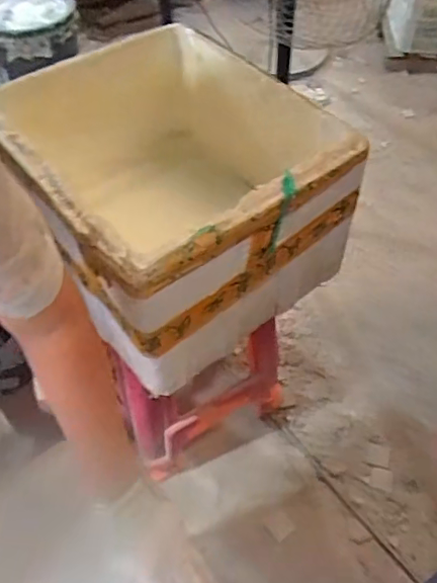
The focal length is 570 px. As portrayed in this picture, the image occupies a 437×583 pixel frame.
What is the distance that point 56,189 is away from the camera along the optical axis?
711 millimetres

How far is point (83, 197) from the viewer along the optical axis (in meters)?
1.07

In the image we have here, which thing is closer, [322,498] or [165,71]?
[165,71]

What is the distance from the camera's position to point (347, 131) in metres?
0.78

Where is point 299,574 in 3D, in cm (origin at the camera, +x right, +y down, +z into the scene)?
(16.0, 54.8, 112.8)

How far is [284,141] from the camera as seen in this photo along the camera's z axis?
87.5 centimetres

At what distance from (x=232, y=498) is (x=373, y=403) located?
39.8cm

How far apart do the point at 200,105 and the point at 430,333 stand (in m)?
0.89

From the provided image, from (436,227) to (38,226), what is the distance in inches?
55.93

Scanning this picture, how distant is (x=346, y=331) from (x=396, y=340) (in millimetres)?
134

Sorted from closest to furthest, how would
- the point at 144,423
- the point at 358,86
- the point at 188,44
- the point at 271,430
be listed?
the point at 188,44 < the point at 144,423 < the point at 271,430 < the point at 358,86

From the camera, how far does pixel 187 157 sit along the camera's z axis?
3.548 ft

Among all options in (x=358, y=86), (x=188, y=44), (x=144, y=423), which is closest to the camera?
(x=188, y=44)

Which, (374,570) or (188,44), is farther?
(374,570)

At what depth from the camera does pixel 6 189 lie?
0.49 metres

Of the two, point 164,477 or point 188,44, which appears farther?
point 164,477

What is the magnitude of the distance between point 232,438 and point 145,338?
0.65 m

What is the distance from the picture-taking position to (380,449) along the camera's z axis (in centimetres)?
127.2

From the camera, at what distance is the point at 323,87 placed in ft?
6.88

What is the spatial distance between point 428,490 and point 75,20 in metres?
1.79

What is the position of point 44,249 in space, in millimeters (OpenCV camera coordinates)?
(-155, -38, 517)

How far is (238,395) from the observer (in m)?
1.19

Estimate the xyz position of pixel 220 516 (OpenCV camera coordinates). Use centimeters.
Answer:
(0.5, 45.1, 117.0)
